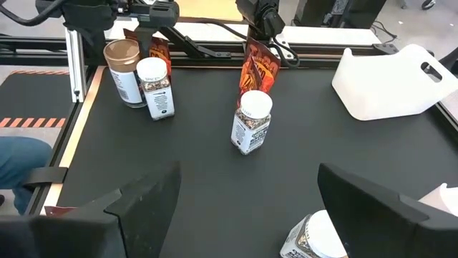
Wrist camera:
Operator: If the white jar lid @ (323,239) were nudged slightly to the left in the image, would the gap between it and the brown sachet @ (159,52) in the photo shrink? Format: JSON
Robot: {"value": "yes"}
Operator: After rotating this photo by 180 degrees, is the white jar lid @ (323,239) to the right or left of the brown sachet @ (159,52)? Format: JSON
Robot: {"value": "left"}
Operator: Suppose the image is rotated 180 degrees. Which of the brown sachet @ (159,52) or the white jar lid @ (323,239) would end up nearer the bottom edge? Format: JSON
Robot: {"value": "the brown sachet"}
